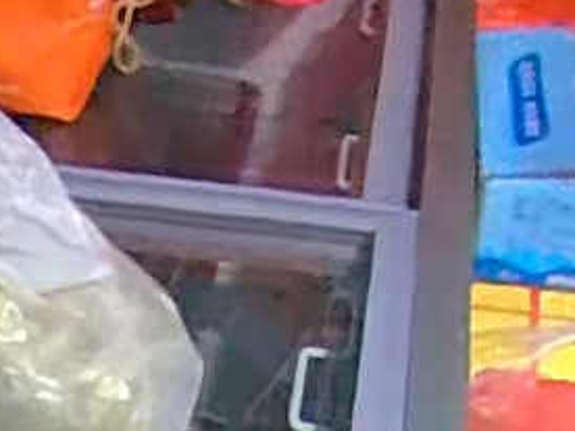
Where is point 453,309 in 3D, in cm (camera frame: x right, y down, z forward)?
(16.9, 9.7, 138.1)

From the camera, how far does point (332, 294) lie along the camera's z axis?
1063mm

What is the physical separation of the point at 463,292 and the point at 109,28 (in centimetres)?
45.5

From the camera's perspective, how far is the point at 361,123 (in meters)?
1.931

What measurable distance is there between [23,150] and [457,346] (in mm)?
719

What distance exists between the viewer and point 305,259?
41.11 inches

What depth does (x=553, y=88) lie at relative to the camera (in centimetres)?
146.7

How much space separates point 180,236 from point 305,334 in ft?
0.453

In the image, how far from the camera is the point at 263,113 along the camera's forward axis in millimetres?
1734

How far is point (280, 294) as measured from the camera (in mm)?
1073

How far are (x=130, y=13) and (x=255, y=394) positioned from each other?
0.385 metres

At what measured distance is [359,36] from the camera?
1.626 meters

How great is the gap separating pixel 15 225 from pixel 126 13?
56.0cm

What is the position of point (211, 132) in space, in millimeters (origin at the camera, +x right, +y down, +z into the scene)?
(-99, -109, 1715)

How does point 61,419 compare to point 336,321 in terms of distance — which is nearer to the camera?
point 61,419

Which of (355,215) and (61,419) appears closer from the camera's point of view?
(61,419)

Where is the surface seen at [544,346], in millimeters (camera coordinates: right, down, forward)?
(239, 123, 1267)

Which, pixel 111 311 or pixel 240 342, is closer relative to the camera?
pixel 111 311

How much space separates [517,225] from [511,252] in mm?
28

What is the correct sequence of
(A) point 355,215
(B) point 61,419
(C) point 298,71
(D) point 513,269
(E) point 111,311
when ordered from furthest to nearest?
(C) point 298,71
(D) point 513,269
(A) point 355,215
(E) point 111,311
(B) point 61,419

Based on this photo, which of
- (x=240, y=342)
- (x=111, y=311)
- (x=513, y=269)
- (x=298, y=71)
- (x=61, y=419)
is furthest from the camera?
(x=298, y=71)

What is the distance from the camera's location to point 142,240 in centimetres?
105.8

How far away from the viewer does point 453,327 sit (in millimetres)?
1393
